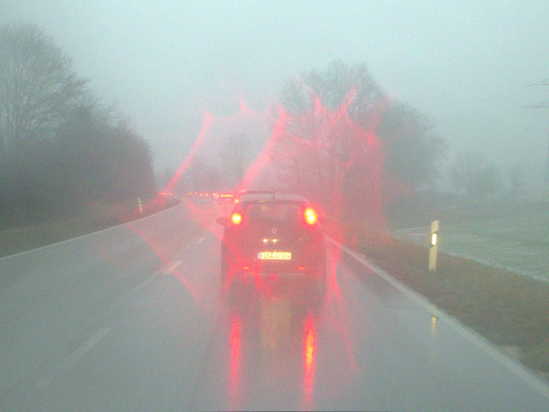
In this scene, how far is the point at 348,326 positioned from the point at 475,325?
384cm

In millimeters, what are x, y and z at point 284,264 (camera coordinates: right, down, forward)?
(144, 863, 17502)

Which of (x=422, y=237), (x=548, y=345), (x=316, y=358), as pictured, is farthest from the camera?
(x=422, y=237)

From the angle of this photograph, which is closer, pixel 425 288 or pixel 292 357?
pixel 292 357

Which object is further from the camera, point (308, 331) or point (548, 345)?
point (308, 331)

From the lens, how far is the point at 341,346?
1751cm

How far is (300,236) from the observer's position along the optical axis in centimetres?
1751

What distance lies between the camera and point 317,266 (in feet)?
57.7

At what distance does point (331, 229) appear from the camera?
17.4 meters

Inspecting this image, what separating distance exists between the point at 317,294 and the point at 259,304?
2.83 ft

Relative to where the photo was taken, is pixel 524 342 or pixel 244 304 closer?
pixel 524 342

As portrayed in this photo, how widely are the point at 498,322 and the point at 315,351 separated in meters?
4.59

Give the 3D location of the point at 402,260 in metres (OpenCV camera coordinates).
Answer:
(2.28, 0.97, 20.95)

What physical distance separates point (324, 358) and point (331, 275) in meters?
1.22

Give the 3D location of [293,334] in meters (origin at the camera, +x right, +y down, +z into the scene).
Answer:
(0.29, 1.89, 17.46)

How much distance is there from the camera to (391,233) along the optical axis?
68.3ft

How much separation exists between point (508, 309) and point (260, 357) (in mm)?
4782

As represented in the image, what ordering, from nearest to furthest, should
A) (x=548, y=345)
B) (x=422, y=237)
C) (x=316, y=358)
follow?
(x=548, y=345), (x=316, y=358), (x=422, y=237)

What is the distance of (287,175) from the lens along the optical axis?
58.1ft

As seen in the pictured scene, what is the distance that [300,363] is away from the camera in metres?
17.5

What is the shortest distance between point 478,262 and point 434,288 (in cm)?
309

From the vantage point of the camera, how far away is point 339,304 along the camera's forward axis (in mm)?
17402

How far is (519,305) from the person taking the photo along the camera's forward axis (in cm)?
1564
